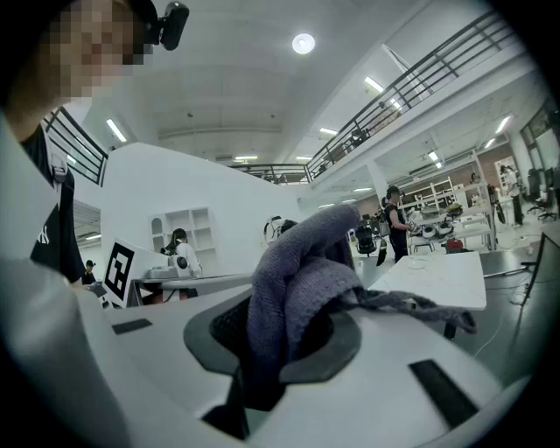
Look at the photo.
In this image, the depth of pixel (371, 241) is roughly 11.5 feet.
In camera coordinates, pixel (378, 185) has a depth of 8.5 feet.
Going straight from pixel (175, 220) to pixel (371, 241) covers 15.7 feet.
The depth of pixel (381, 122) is 7.3 feet.
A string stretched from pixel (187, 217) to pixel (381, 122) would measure 14.6 feet.
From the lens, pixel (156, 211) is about 5.3 feet away.
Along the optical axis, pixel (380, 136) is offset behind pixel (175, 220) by 1.2 feet.
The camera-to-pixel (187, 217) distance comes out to 6.1 feet.
